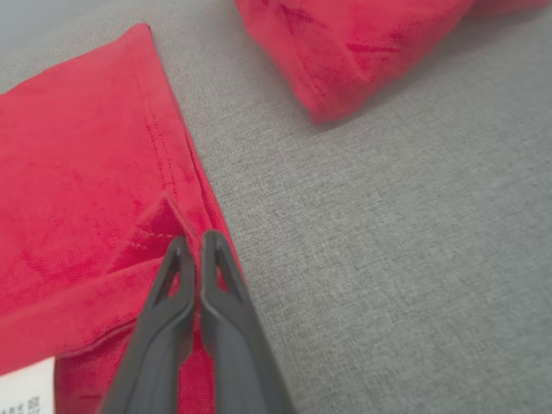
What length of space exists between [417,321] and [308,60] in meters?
0.105

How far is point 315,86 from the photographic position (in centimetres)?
16.3

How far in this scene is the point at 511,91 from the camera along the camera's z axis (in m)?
0.182

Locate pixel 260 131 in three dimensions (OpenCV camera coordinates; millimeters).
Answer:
(-8, -35, 184)

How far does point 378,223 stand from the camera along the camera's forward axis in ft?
0.505

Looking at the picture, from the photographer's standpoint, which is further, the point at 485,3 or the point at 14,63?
the point at 14,63

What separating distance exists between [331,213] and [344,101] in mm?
47

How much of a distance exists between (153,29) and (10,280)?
192mm

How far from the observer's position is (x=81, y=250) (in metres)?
0.155

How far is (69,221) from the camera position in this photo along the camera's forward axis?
0.538ft

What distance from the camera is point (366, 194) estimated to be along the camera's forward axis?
6.34 inches

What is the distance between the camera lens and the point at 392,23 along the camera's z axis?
162mm

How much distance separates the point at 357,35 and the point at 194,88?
8.8 centimetres

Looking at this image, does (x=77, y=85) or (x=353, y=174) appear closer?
(x=353, y=174)

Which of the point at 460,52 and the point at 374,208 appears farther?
the point at 460,52

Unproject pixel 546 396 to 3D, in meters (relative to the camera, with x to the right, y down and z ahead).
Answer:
(0.076, 0.054, 0.125)

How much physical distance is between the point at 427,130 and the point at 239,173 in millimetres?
79

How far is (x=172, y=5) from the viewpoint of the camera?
0.897 ft

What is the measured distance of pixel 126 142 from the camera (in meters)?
0.187

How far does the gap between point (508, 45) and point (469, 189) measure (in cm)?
8.5

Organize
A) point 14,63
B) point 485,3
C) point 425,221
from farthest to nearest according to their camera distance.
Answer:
1. point 14,63
2. point 485,3
3. point 425,221

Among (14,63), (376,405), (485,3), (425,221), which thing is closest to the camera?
(376,405)

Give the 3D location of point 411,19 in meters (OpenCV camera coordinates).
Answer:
(0.051, -0.072, 0.162)
